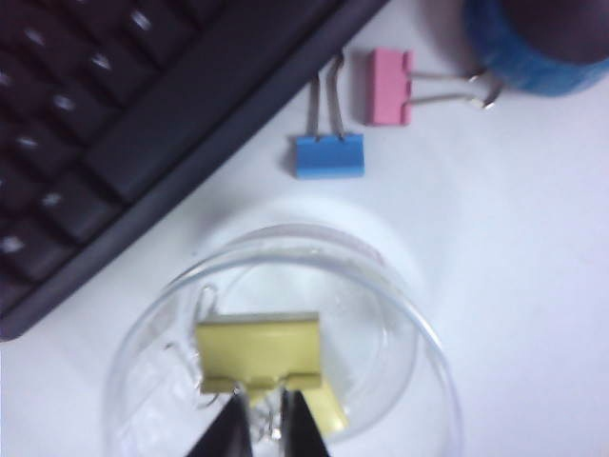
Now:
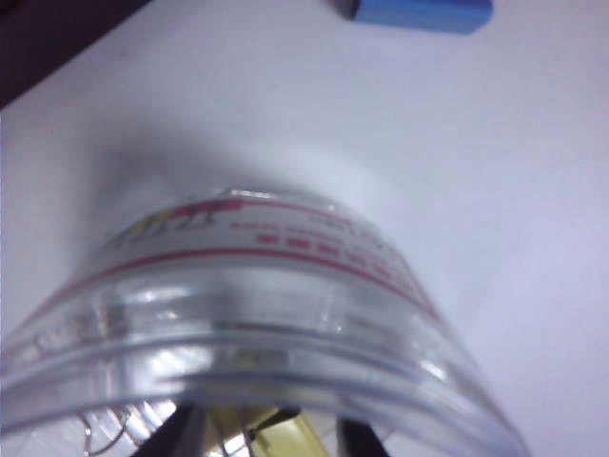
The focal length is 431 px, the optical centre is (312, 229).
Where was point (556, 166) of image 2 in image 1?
[433, 239]
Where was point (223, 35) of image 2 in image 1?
[233, 196]
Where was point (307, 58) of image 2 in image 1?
[277, 200]
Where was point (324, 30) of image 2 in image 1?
[284, 186]
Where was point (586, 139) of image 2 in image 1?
[447, 222]
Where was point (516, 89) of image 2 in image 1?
[395, 200]
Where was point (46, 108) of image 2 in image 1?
[149, 243]
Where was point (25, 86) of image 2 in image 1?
[140, 234]
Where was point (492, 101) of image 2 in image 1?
[383, 208]
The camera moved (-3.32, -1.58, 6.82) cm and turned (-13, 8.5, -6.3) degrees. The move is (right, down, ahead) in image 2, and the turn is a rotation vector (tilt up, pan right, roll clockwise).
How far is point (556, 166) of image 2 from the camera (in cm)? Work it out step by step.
Same point in image 1: (433, 239)
Lens distortion: small
Corrected for the turn = (433, 239) rotated by (13, -8.5, 6.3) degrees = (371, 151)
Disparity in x = 371 - 556 = -185 px
Pixels from centre = 371 - 312 = 59 px
Depth = (focal length * move right - pixels from centre * move ahead) / disparity = (431 * (-3.32) - 59 * 6.82) / (-185) = (-1430.92 - 402.38) / (-185) = -1833.3 / (-185) = 9.9 cm
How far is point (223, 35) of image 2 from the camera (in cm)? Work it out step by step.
Same point in image 1: (233, 196)
Lens distortion: small
Corrected for the turn = (233, 196) rotated by (13, -8.5, 6.3) degrees = (169, 77)
Disparity in x = 169 - 223 = -54 px
Pixels from centre = 169 - 312 = -143 px
Depth = (focal length * move right - pixels from centre * move ahead) / disparity = (431 * (-3.32) - (-143) * 6.82) / (-54) = (-1430.92 - (-975.26)) / (-54) = -455.66 / (-54) = 8.4 cm
